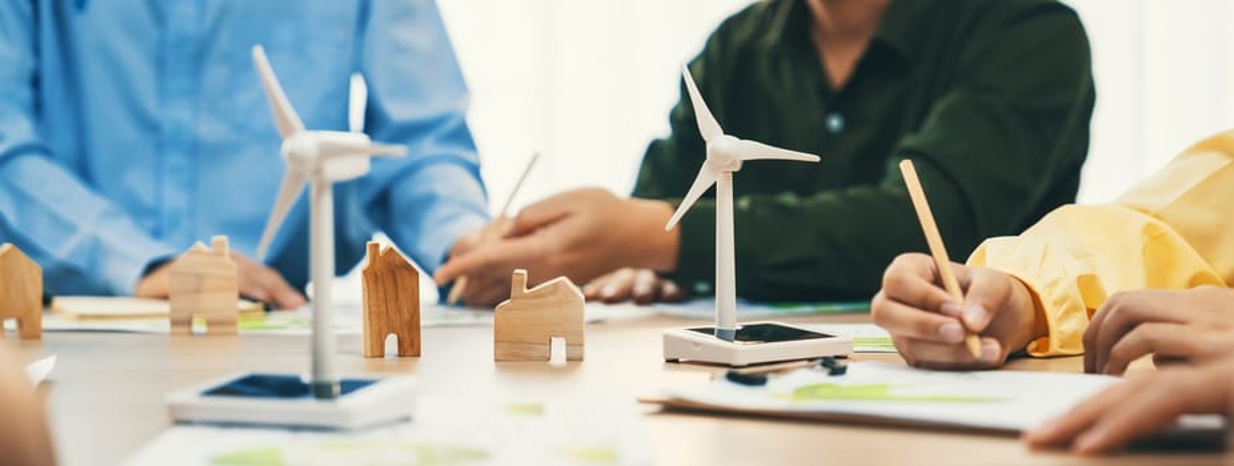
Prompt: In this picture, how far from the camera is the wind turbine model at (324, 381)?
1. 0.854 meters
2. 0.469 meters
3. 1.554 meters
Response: 1

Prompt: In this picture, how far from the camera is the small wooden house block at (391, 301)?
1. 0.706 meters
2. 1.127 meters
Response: 2

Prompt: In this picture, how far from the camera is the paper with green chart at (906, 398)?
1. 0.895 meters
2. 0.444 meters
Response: 1

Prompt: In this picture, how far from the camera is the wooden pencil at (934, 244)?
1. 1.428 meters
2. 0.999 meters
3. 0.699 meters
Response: 2

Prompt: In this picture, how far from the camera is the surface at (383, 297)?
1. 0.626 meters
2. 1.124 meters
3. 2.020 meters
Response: 2

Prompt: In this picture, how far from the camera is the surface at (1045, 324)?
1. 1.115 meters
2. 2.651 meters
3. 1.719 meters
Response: 1

